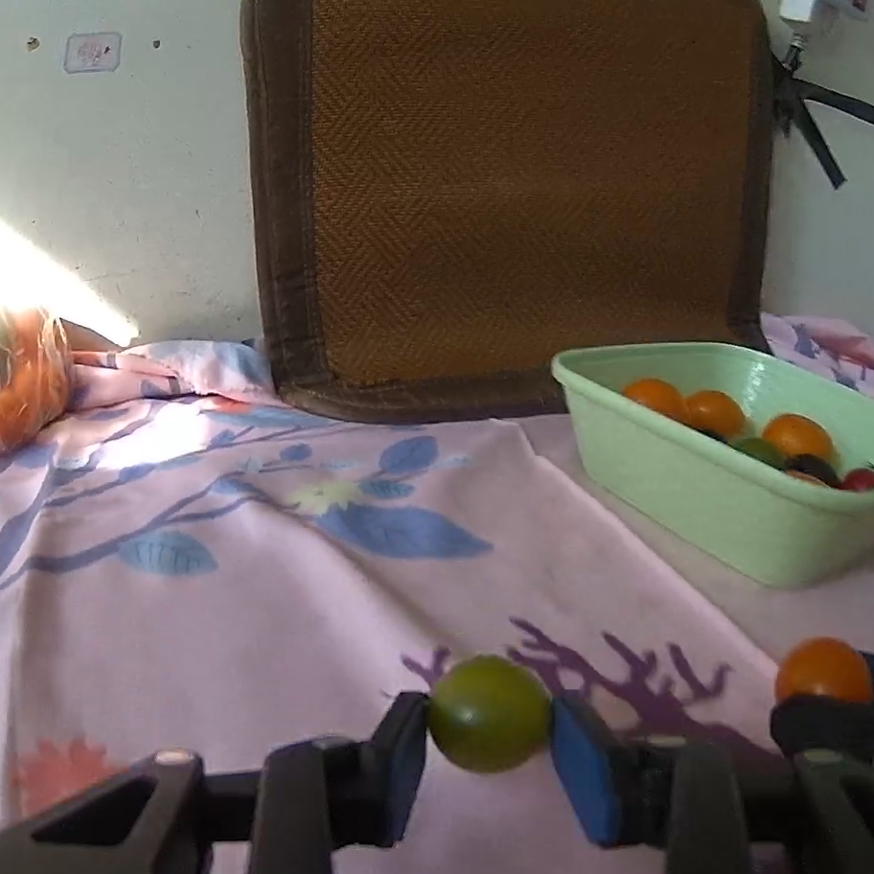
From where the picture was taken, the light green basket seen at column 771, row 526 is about 25.2 cm away.
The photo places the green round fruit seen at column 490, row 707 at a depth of 14.0 cm.
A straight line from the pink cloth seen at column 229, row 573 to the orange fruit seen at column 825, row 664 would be 19.3 cm long.
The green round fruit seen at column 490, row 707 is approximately 2.5 cm in width.
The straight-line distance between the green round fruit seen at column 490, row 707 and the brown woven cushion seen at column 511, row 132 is 38.7 cm.
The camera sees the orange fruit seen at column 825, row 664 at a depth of 17.7 cm.
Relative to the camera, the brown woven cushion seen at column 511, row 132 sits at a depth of 39.6 cm.
